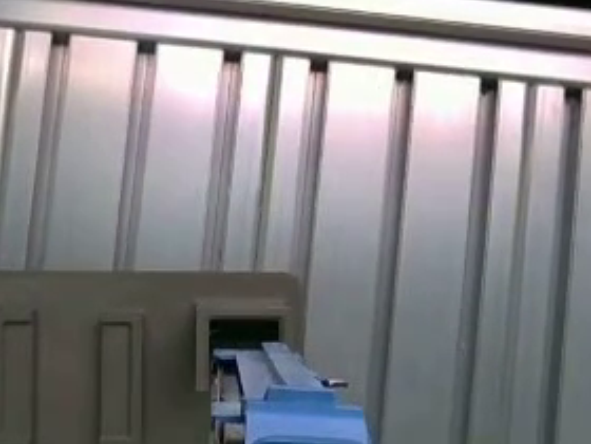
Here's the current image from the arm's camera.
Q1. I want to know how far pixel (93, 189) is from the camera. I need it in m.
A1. 0.373 m.

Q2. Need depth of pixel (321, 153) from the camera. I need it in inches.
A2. 15.2 in.

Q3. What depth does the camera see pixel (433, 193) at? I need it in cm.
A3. 38.9 cm.

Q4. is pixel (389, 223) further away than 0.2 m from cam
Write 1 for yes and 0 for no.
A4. 1

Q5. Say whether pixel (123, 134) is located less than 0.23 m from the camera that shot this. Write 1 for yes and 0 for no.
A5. 0

